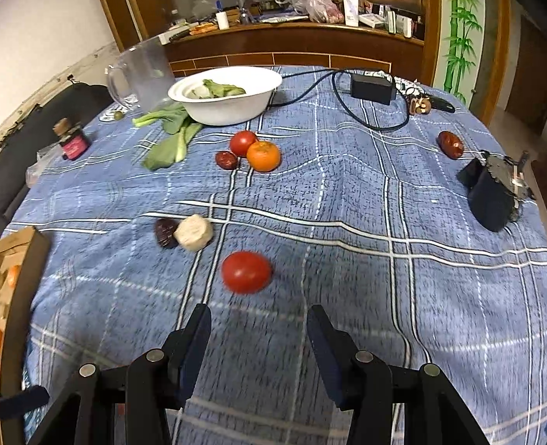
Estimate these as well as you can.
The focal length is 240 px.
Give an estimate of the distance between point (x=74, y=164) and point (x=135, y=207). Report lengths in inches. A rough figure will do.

My estimate is 11 in.

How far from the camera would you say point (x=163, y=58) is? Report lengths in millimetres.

The camera is 299 mm from point (x=163, y=58).

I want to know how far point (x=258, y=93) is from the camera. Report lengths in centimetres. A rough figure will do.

The camera is 24 cm from point (x=258, y=93).

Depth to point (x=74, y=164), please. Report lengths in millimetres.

It's about 334 mm away.

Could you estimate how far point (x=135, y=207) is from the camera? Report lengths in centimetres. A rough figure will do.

Maybe 22 cm.

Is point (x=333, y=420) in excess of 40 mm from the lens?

yes

